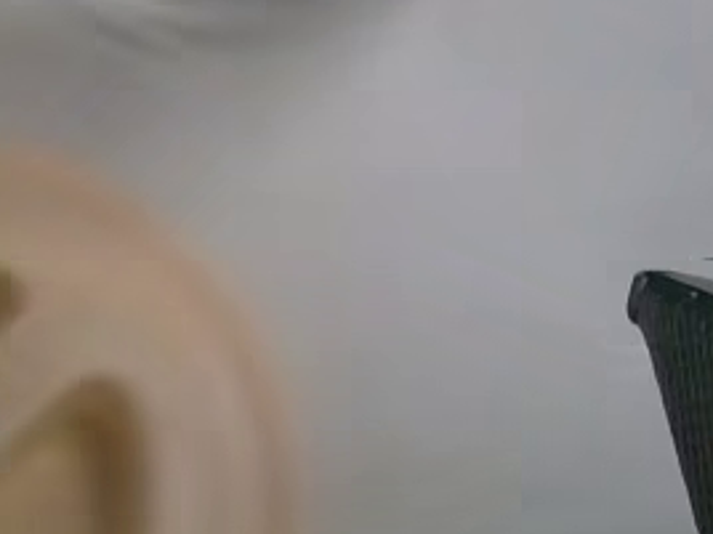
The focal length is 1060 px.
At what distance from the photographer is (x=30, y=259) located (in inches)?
7.04

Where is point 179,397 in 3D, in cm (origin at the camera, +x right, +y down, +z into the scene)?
(-3.1, 2.3, 18.5)

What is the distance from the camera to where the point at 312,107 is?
0.725ft

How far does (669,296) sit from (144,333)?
0.355 ft

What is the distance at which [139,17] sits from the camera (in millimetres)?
222

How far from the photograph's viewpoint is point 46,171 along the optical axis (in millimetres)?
199

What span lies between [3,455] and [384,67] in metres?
0.12

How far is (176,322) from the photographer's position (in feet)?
0.63

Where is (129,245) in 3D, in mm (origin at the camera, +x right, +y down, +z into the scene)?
(-43, -4, 196)

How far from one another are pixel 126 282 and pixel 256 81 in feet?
0.19

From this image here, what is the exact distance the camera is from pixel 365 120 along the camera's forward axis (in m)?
0.22

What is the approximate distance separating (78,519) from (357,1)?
0.13m

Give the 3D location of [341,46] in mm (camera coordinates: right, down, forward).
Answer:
(-4, -48, 229)

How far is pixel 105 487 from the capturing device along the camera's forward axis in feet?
0.57

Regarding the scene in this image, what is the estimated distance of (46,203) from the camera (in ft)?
0.63

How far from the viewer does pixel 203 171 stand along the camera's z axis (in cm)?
20.9
